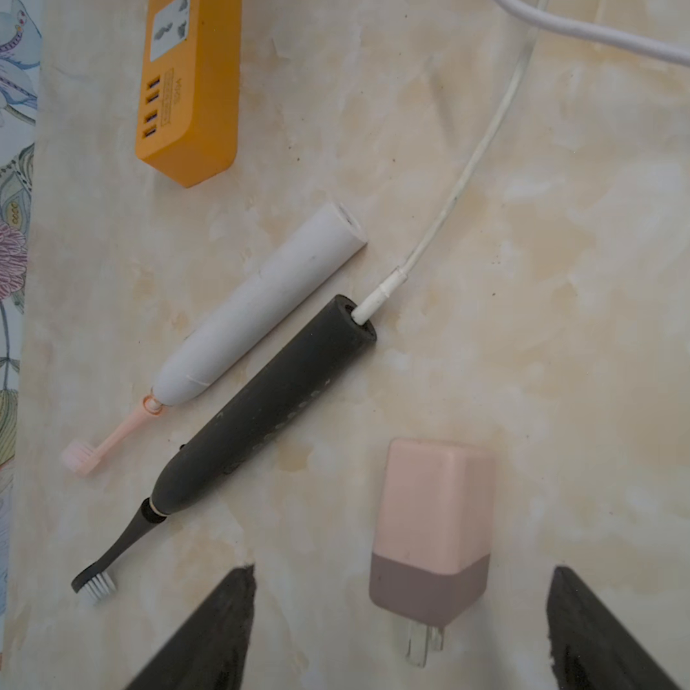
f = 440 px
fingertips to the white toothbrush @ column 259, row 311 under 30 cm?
Yep

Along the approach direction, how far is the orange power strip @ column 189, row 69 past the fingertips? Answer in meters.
Roughly 0.214 m ahead of the tips.

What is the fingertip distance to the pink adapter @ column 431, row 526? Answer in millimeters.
The fingertips are 27 mm from the pink adapter @ column 431, row 526.

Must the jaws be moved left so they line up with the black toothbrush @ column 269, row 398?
Yep

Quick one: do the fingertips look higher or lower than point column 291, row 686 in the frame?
In the frame, the fingertips appear higher than point column 291, row 686.

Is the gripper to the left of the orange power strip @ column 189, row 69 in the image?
Nope

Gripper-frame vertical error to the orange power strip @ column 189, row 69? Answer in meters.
For the arm to point straight at the orange power strip @ column 189, row 69, its up/down shift in the gripper frame is 0.108 m up.

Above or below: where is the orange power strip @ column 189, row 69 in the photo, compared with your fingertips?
In the photo, the orange power strip @ column 189, row 69 is above the fingertips.

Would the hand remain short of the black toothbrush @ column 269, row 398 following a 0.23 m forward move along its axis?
Nope

